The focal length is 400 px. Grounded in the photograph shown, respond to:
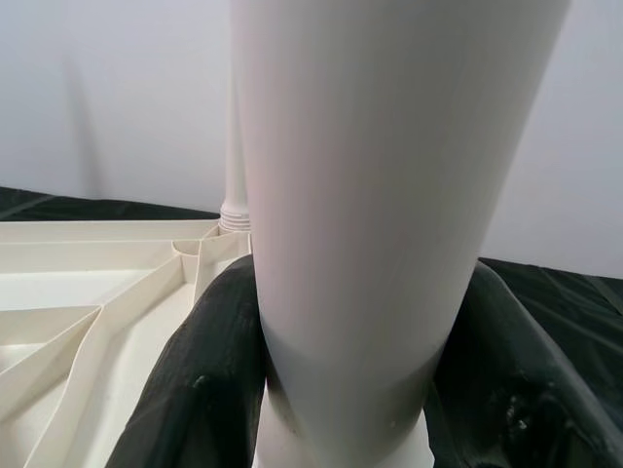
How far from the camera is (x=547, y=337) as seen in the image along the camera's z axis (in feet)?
0.198

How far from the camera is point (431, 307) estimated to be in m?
0.058

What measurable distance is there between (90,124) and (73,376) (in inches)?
16.62

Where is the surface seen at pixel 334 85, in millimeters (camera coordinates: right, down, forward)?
(3, -19, 52)

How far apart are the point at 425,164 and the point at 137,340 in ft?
0.987

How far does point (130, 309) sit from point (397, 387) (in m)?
0.320

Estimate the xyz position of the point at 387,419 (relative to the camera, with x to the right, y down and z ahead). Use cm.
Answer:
(1.3, 3.3, 6.8)

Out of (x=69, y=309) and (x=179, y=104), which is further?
(x=179, y=104)

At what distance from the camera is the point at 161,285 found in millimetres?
372

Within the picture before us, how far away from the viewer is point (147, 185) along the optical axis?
568mm

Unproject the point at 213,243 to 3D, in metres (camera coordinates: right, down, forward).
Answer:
(-0.108, 0.014, 0.434)

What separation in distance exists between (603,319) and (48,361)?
1.567 feet

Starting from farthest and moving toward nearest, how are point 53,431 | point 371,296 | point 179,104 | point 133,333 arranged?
point 179,104
point 133,333
point 53,431
point 371,296

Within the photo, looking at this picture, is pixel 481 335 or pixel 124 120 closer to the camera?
pixel 481 335

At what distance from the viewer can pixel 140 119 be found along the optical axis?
53.8 centimetres

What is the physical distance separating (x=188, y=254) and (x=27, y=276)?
0.502 feet

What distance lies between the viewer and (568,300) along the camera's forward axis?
0.411 m

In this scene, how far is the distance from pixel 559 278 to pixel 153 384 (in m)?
0.511

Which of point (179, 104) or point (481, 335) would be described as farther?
point (179, 104)

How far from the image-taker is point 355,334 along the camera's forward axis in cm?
5.7

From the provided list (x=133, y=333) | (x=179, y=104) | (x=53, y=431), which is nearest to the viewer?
(x=53, y=431)

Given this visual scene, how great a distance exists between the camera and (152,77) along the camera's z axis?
511 millimetres

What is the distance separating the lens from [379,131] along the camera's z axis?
0.053m
